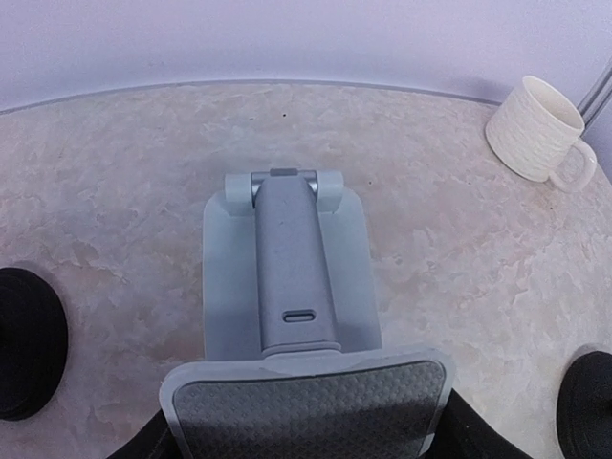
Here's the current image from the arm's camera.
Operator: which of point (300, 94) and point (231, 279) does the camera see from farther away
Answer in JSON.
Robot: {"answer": "point (300, 94)"}
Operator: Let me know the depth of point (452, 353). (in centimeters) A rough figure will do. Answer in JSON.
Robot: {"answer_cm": 21}
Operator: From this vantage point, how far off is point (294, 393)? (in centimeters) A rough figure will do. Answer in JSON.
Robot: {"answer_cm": 6}
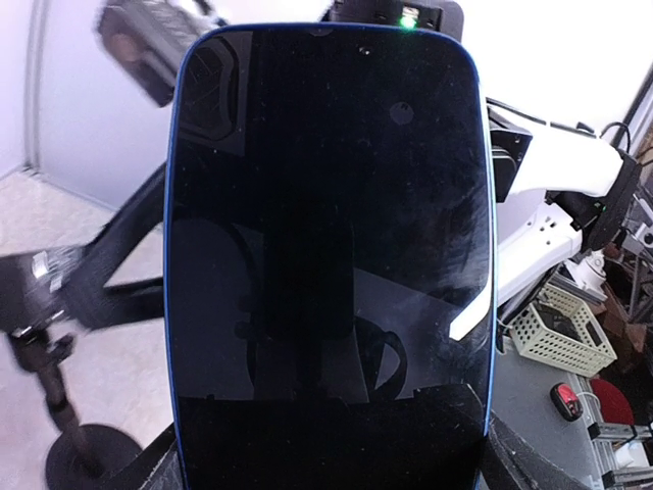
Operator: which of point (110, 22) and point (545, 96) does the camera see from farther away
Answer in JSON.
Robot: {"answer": "point (545, 96)"}
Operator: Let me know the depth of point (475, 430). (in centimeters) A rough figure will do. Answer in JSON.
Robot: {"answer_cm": 7}
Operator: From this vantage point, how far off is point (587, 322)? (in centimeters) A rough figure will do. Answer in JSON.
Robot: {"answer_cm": 73}
